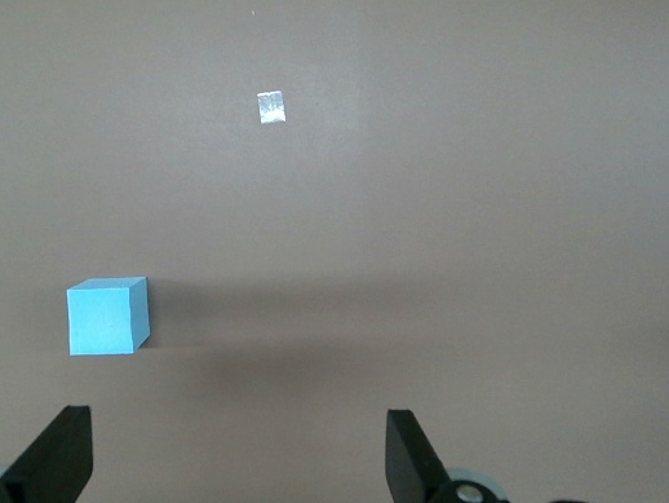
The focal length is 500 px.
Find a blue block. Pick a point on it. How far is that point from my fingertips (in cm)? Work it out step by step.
Where the fingertips would meet: at (241, 418), depth ~ 16.4 cm
Blue block: at (109, 323), depth ~ 44.2 cm
Ahead = object depth - fingertip depth = 44.2 - 16.4 = 27.8 cm
Right of the fingertips ~ -13.5 cm
Down from the fingertips ~ 2.1 cm
Straight-line distance = sqrt(ahead**2 + right**2 + down**2) = sqrt(27.8**2 + (-13.5)**2 + 2.1**2) = 31.0 cm
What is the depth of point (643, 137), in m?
0.49
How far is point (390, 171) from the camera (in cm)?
49.5
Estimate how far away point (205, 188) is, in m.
0.50
